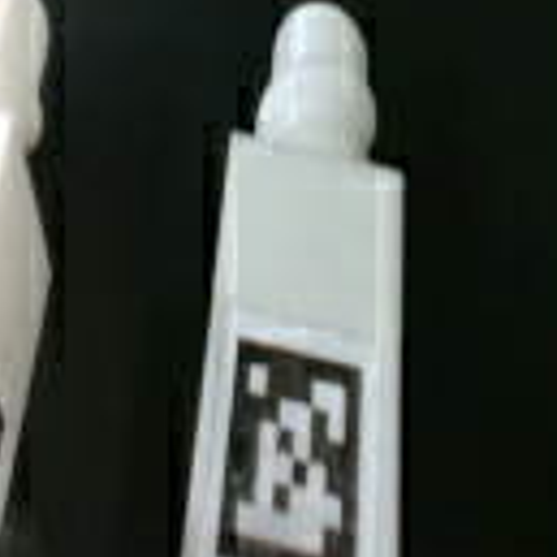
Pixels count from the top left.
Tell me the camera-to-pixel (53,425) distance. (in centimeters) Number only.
13.2
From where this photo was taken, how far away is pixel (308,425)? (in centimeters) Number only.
10.2
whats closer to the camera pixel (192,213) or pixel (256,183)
pixel (256,183)
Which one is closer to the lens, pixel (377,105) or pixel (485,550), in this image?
pixel (485,550)
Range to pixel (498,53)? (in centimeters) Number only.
16.8
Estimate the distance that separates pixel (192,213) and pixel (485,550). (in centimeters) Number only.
7.1
